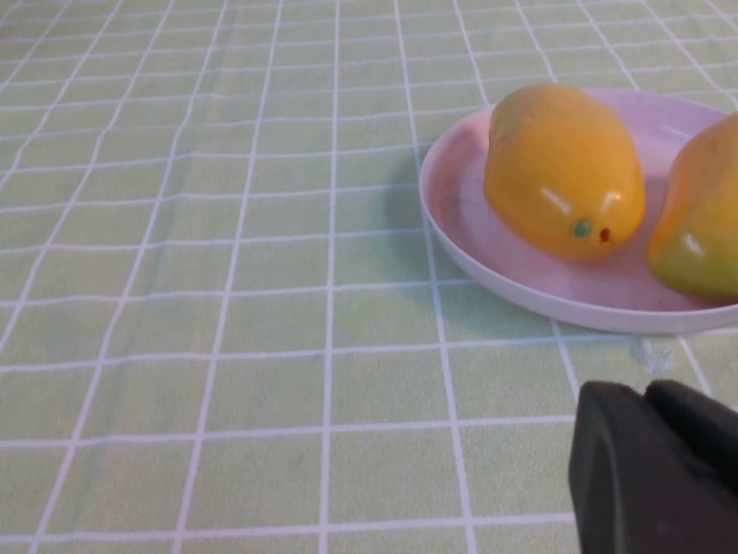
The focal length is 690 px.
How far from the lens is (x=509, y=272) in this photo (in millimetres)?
324

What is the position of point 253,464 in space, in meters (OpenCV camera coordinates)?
(-0.041, 0.066, 0.259)

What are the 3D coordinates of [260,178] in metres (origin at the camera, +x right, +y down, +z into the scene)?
(-0.060, -0.063, 0.403)

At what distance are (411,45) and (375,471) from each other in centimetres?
36.8

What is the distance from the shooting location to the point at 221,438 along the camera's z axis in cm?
26.8

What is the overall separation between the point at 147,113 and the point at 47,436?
26.3cm

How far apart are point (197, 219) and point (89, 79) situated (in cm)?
21.6

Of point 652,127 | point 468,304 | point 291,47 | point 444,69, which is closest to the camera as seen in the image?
point 468,304

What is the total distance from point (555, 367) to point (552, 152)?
90 millimetres

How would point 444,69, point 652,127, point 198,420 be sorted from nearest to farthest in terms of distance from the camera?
point 198,420 < point 652,127 < point 444,69

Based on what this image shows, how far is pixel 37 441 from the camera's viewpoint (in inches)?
10.76

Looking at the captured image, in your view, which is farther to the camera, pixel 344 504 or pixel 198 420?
pixel 198 420

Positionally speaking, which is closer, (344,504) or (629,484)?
(629,484)

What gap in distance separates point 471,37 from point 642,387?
0.343 meters

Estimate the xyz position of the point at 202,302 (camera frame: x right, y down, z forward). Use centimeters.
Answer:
(-7.6, 0.8, 32.6)

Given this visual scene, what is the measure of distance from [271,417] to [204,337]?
2.23 inches

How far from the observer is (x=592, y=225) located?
0.922 ft

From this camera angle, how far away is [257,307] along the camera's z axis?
32.2 cm

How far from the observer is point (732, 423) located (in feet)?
0.294

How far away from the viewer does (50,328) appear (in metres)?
0.320

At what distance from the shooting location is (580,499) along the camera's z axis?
103 mm

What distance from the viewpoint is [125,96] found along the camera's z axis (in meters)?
0.492

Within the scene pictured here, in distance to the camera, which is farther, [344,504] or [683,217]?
[683,217]
